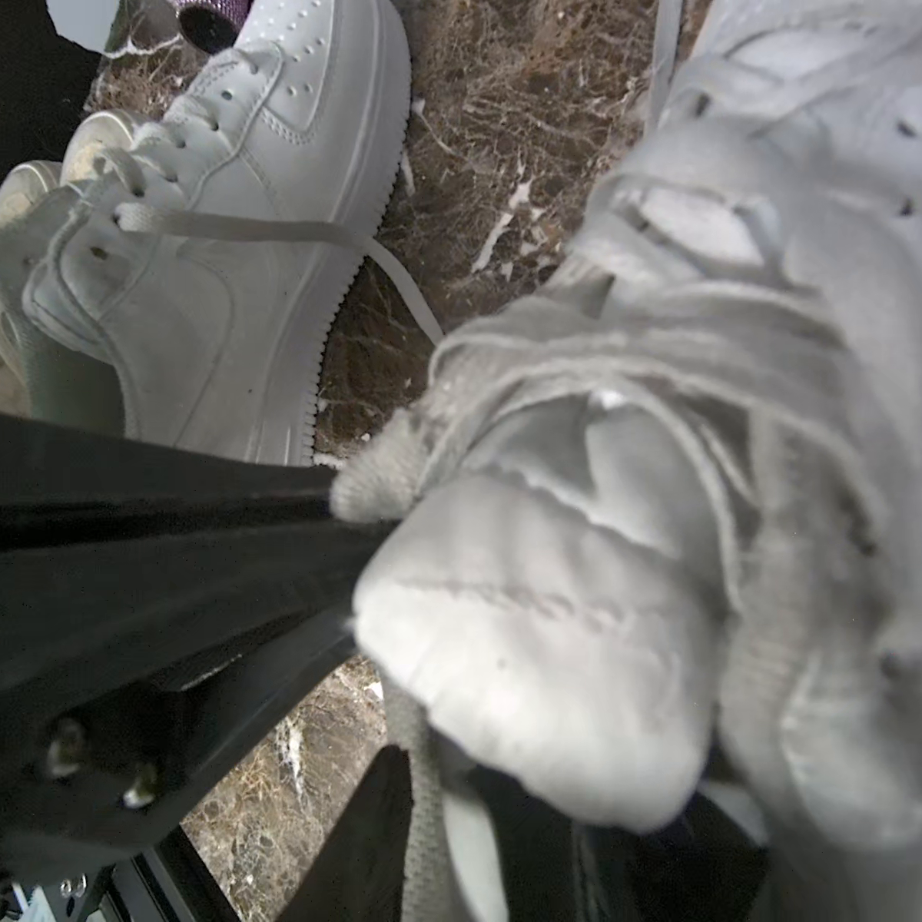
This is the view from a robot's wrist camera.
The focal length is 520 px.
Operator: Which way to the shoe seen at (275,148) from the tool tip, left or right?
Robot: Left
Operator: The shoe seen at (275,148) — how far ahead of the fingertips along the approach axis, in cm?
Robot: Approximately 16.7 cm
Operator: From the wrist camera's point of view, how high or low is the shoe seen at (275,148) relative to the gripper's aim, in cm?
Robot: 10.4 cm up
